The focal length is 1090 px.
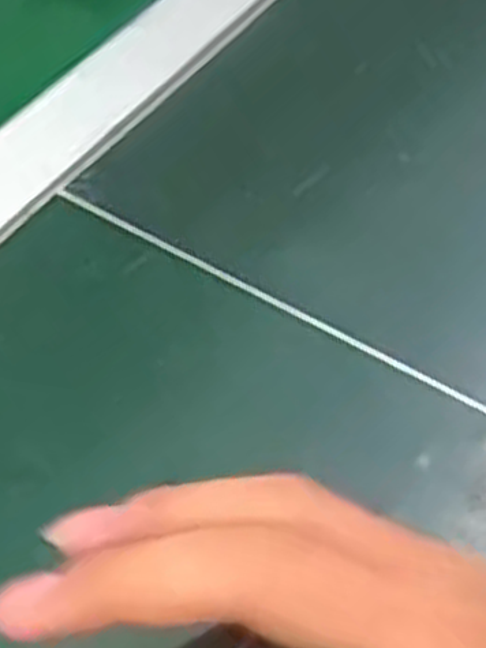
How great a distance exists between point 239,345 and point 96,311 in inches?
2.22

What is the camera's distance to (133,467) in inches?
14.84

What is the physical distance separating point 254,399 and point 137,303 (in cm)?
6.0

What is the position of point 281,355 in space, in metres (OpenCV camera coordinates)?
(0.015, 0.012, 0.407)

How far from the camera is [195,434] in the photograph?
387 mm

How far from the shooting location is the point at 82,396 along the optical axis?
1.291 feet

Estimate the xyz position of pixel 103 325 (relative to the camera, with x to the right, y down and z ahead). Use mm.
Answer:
(-52, 1, 412)

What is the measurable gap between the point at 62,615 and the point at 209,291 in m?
0.22

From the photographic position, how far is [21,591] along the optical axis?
0.718ft

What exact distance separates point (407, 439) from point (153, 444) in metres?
0.09

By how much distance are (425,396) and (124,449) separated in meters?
0.11

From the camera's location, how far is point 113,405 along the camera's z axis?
0.39 m

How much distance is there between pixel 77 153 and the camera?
465 millimetres

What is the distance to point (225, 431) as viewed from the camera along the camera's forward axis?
38.8 centimetres

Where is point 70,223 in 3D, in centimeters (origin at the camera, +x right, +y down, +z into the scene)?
(-7.0, -4.1, 44.5)

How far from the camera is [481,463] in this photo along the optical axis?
38.3cm

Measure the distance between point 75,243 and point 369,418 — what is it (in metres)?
0.14

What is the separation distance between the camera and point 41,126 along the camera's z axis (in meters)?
0.48
